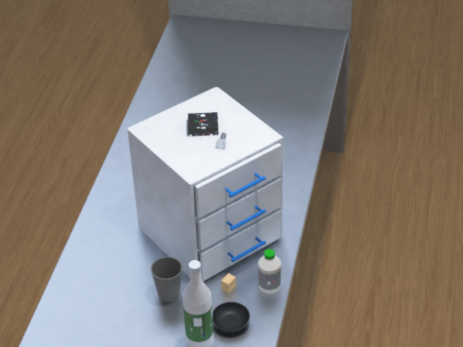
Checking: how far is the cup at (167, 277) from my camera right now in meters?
About 3.08 m.
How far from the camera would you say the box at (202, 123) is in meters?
About 3.00 m.
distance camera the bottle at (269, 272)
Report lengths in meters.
About 3.01 m.
